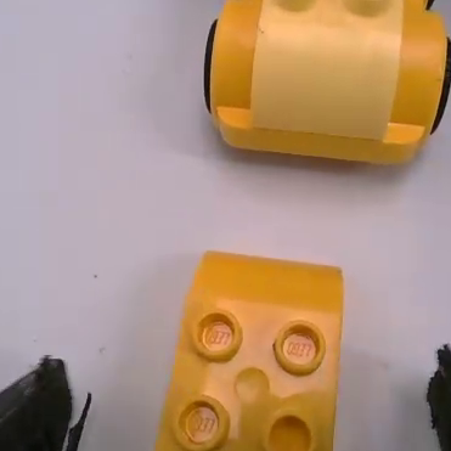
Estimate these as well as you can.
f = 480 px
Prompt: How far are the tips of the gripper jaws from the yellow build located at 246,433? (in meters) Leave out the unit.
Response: 0.013

